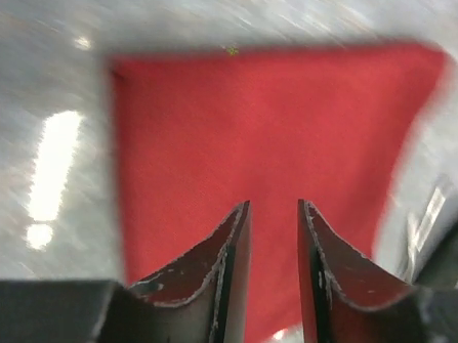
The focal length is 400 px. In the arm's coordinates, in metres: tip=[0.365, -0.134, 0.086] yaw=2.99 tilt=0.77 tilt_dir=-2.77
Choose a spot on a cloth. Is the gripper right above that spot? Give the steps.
Cloth: at (273, 128)
Spot straight below the gripper: (175, 140)
Gap right in the picture ≈ 0.063 m
Gap up in the picture ≈ -0.013 m (as if seen from straight overhead; perspective puts the point's pixel above the landing spot)
Picture right, in the arm's axes = (cos(yaw), sin(yaw)) = (cos(2.99), sin(2.99)) = (-0.989, 0.151)
Picture up, in the arm's axes = (-sin(yaw), cos(yaw)) = (-0.151, -0.989)
Move = gap right · picture right + gap up · picture up = 0.063 · (-0.989, 0.151) + (-0.013) · (-0.151, -0.989) = (-0.060, 0.022) m
Target = tip + move = (0.365, -0.134) + (-0.060, 0.022) = (0.305, -0.112) m
Distance to move = √((-0.060)² + 0.022²) = 0.064 m
Lined up (within 0.02 m)? 0.064 ≥ 0.02, so no
